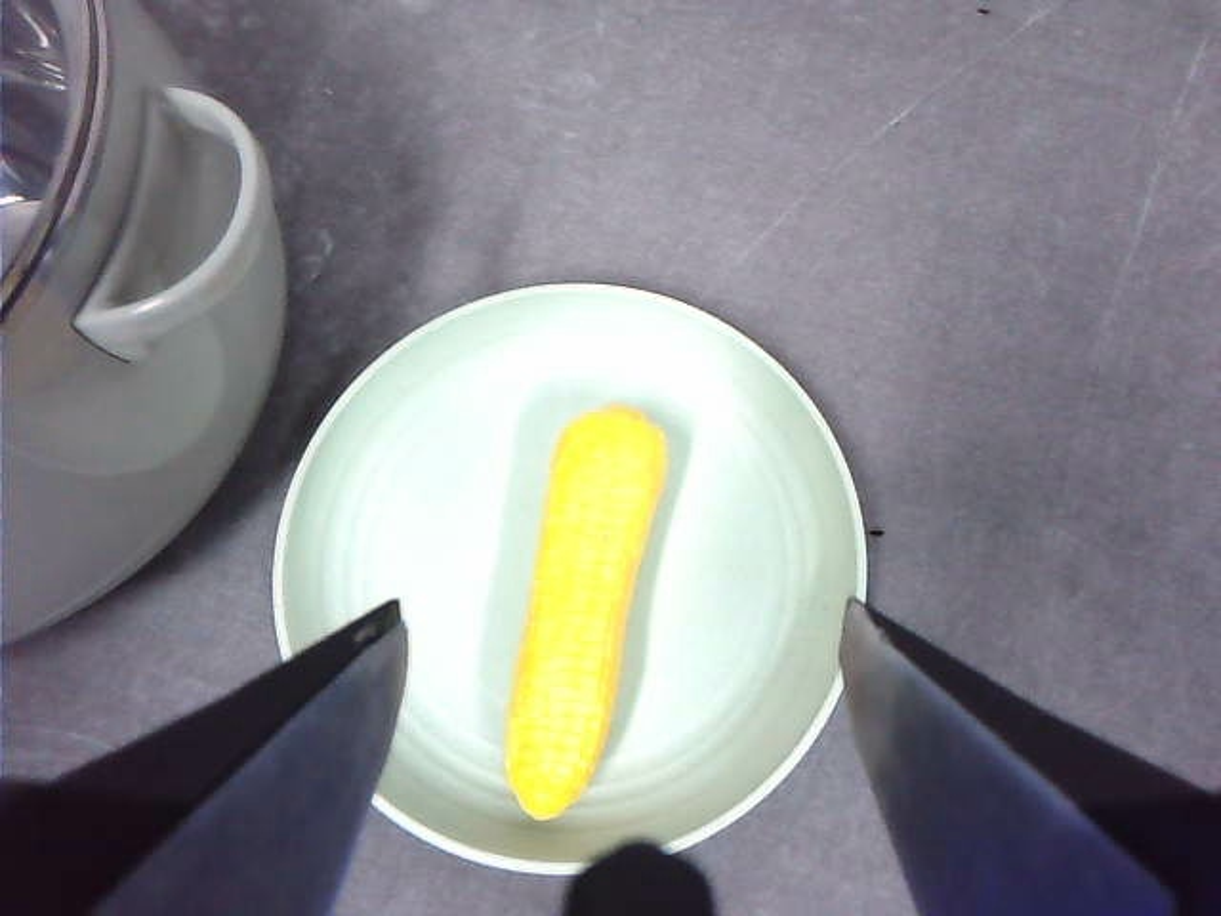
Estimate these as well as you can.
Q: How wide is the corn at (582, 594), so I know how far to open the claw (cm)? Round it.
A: 3
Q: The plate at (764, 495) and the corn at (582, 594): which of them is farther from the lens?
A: plate
